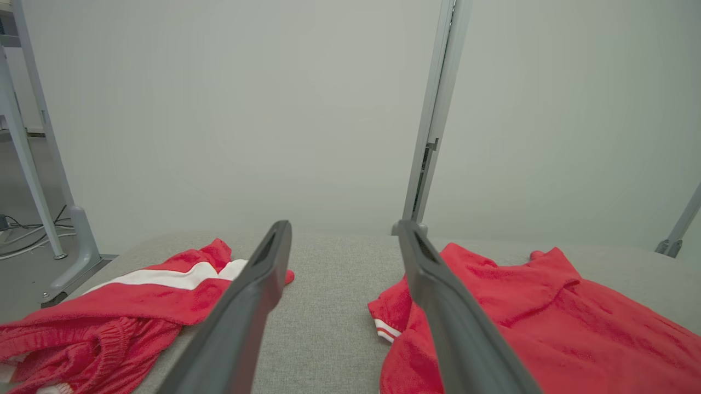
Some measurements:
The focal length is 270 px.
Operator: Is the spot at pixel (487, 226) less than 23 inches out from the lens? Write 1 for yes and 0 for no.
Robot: 0
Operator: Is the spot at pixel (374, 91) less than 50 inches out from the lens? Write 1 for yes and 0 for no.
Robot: 1
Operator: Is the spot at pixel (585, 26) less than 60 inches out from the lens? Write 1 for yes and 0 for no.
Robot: 1
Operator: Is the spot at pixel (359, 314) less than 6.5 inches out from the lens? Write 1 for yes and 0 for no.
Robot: 0
